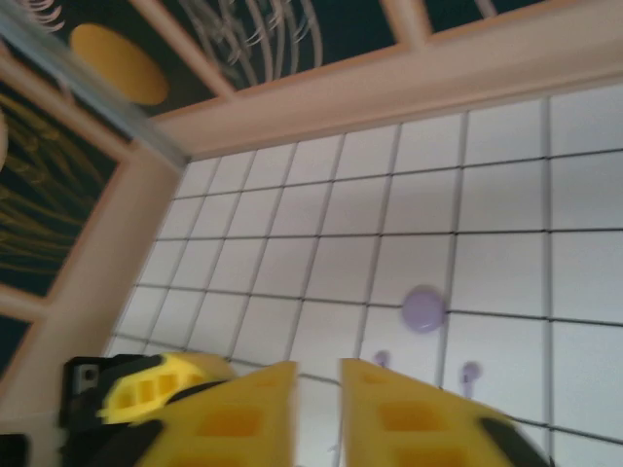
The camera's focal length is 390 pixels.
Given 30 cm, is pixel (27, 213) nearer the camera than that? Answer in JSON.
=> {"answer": false}
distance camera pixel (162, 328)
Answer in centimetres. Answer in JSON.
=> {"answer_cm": 66.4}
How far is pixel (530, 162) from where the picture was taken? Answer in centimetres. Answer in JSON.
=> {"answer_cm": 46.8}
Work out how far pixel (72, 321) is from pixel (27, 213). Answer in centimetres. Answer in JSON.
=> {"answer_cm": 21.4}
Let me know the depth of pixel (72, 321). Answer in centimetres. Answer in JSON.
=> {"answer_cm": 72.3}
